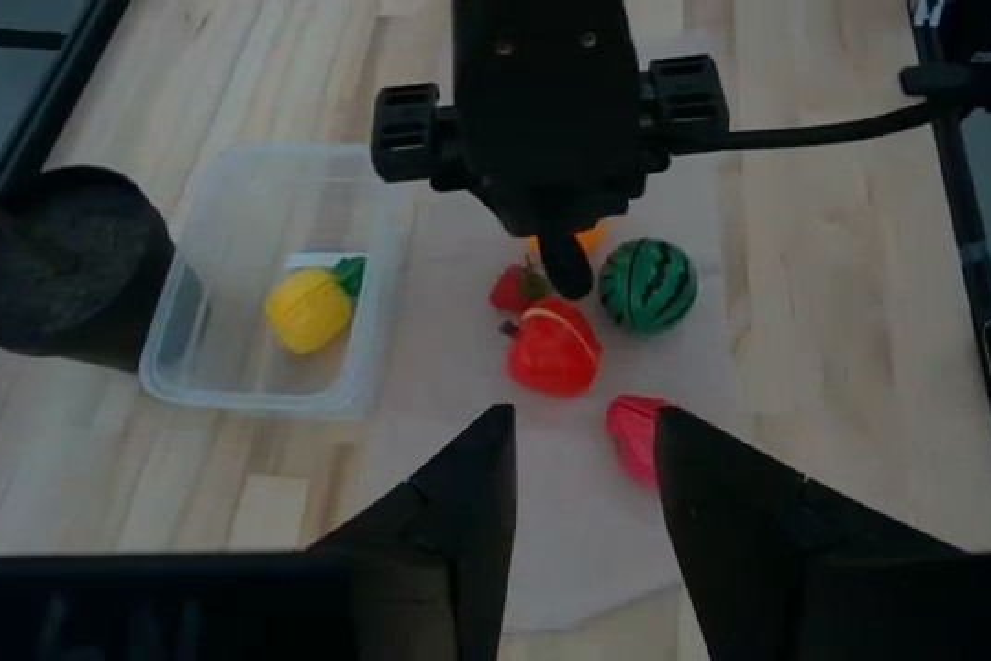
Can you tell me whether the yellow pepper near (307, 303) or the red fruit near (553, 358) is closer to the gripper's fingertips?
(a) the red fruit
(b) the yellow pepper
(a)
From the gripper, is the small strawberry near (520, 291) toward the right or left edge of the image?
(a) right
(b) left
(b)
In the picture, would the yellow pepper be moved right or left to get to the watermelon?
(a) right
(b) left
(a)
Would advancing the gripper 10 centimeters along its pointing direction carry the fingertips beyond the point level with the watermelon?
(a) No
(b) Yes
(a)
